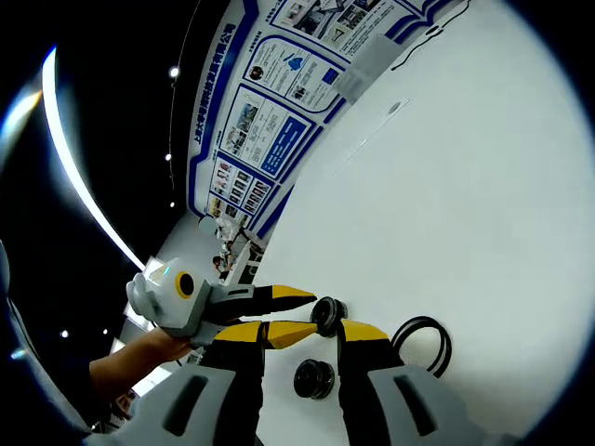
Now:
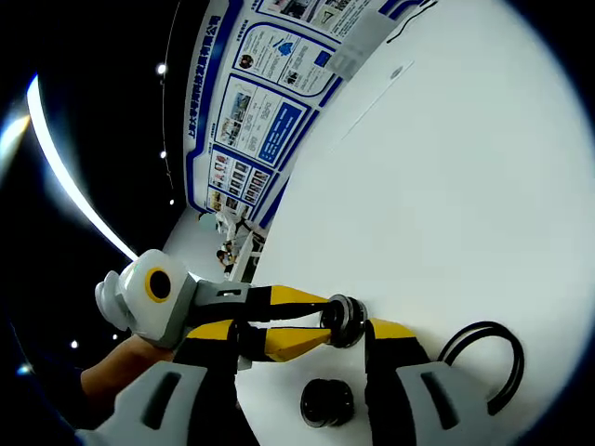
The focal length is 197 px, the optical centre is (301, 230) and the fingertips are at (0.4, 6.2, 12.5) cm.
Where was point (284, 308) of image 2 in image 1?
[281, 300]
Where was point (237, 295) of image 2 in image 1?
[245, 293]
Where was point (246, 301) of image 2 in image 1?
[253, 297]
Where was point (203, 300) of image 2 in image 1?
[217, 298]
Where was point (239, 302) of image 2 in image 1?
[247, 298]
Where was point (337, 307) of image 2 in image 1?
[325, 306]
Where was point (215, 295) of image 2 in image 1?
[227, 294]
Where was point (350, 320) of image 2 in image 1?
[333, 317]
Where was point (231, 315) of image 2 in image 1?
[240, 309]
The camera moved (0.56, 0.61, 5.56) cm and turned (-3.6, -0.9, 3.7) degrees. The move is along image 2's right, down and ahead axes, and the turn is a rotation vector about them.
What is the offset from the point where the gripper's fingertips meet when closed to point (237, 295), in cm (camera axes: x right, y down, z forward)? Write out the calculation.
Same point in image 1: (245, 293)
Lens distortion: too large to triangulate
Depth ≈ 16.1 cm
Right of the camera ≈ -5.6 cm
Down from the camera ≈ 5.8 cm
From the fingertips = (right, down, depth) - fingertips = (-5.6, 5.8, 16.1) - (0.4, 6.2, 12.5) = (-6.0, -0.4, 3.6) cm
Between the fingers? no
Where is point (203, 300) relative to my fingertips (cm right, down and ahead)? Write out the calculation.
Same point in image 1: (217, 298)
Lens distortion: too large to triangulate
Depth ≈ 15.7 cm
Right of the camera ≈ -9.0 cm
Down from the camera ≈ 6.5 cm
From the fingertips = (right, down, depth) - fingertips = (-9.0, 6.5, 15.7) - (0.4, 6.2, 12.5) = (-9.4, 0.3, 3.2) cm
Between the fingers? no
